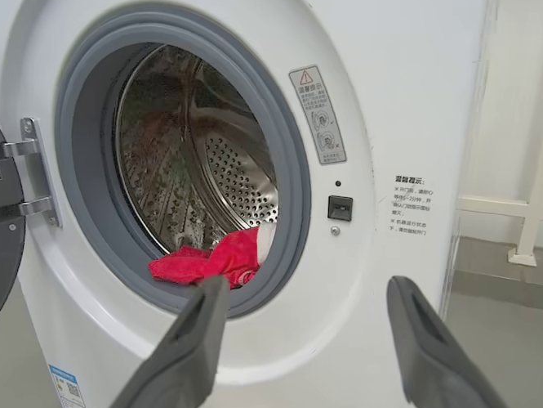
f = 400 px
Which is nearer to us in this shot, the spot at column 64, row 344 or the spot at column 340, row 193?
The spot at column 340, row 193.

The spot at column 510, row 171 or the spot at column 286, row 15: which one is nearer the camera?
The spot at column 286, row 15.

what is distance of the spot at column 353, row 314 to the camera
362 millimeters.

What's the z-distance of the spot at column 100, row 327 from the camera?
553 millimeters.

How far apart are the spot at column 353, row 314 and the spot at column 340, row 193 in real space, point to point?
113 millimeters.

